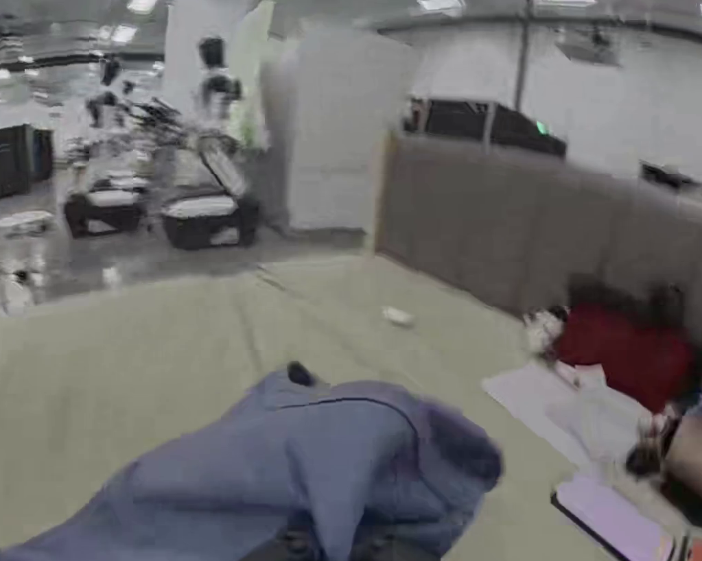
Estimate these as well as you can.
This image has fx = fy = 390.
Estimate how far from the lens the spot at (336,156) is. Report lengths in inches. The depth is 120 inches.
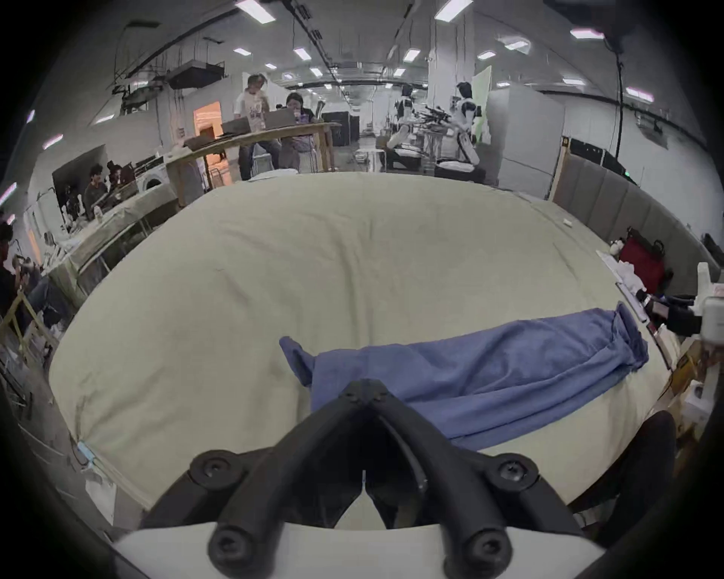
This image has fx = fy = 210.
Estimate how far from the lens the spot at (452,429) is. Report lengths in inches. The depth is 5 inches.
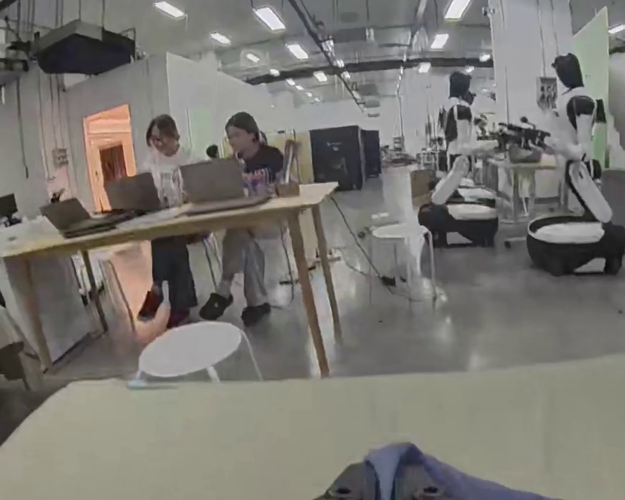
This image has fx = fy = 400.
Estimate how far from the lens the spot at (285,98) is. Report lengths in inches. The depth is 309 inches.
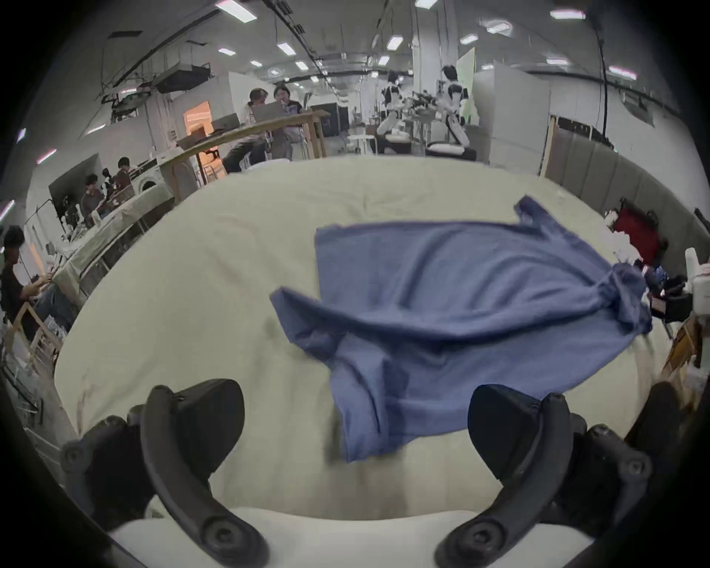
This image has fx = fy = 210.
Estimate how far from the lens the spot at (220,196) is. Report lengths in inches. The depth is 24 inches.
